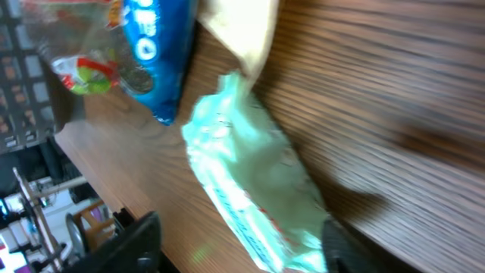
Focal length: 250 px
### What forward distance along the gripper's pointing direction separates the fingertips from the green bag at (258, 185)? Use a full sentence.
The forward distance from the fingertips along the gripper's pointing direction to the green bag at (258, 185) is 30 mm.

